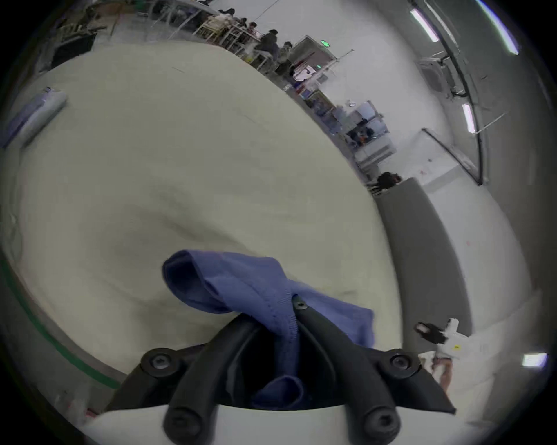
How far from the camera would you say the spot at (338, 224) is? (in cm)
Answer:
About 54.5 centimeters.
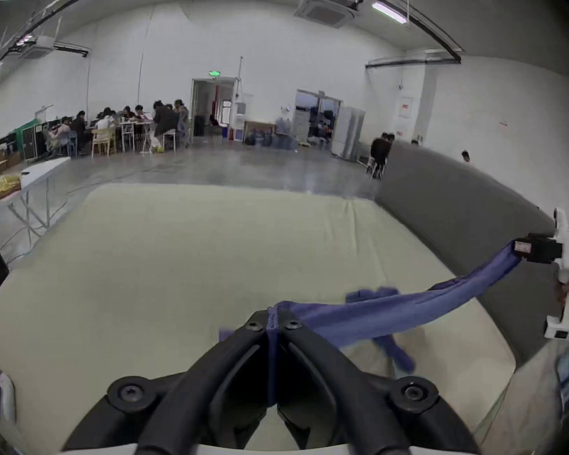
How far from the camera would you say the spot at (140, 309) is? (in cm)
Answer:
About 39.3 centimeters.
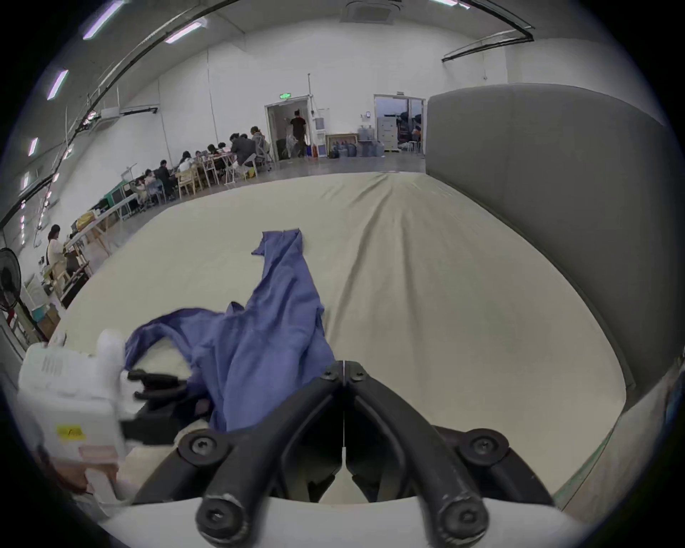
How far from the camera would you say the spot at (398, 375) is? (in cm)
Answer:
About 23.1 centimeters.
